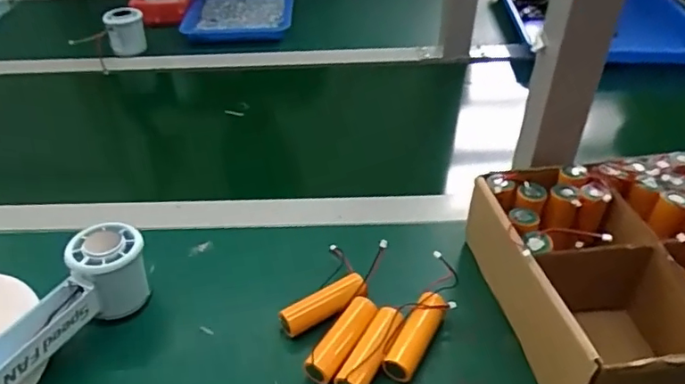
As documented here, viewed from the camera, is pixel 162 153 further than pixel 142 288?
Yes

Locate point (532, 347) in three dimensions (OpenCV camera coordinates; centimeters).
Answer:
(13.3, 11.0, 40.1)

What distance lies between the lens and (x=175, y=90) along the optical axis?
108.2 centimetres

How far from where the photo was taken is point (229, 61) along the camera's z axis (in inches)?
30.99

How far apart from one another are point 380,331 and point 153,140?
87.4cm

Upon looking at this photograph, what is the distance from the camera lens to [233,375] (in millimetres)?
399

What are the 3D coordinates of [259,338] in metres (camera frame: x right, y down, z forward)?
(-0.065, 0.114, 0.424)

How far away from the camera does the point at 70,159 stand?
43.31 inches

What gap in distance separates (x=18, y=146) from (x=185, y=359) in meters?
0.885

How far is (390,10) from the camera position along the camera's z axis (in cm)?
94.6

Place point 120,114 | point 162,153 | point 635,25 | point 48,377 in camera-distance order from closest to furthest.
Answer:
1. point 48,377
2. point 635,25
3. point 120,114
4. point 162,153

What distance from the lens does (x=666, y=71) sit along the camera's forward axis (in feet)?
2.792

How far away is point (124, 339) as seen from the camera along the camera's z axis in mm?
419

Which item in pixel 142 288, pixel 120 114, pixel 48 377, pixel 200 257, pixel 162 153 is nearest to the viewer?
pixel 48 377

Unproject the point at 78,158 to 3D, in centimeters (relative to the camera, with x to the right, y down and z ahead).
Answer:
(-55.3, -7.1, 109.9)

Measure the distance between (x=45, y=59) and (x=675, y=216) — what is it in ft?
2.699

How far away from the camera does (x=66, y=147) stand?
1.071m

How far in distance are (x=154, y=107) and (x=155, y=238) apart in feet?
2.142

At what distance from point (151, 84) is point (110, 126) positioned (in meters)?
0.126

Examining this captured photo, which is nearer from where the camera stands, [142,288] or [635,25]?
[142,288]

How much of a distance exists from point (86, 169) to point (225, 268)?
785 millimetres

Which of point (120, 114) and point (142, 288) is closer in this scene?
point (142, 288)

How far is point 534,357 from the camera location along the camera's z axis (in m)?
0.400
